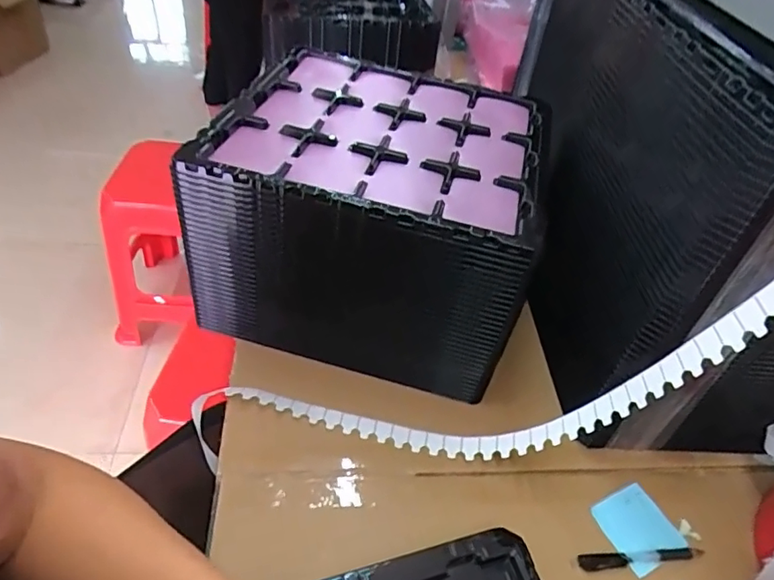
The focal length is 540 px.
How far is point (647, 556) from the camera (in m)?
0.537
